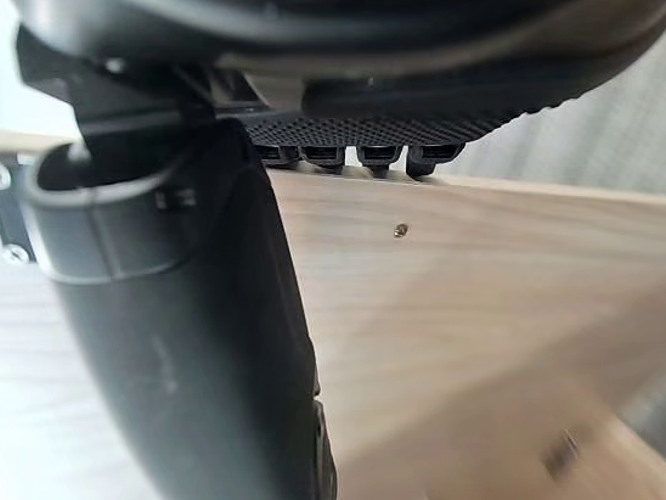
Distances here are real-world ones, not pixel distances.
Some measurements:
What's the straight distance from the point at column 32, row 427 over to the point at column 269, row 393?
roughly 6.7 inches
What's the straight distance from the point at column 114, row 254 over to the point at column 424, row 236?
roughly 5.4 inches
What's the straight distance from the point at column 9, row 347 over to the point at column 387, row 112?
roughly 6.4 inches
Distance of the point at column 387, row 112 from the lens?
That's 2.5 inches.
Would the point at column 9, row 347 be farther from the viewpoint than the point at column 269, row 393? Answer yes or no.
Yes.
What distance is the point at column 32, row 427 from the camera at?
Estimated at 6.7 inches.
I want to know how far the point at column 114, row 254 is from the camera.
That's 1.9 inches.
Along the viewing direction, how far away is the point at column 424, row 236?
It's about 6.5 inches away.
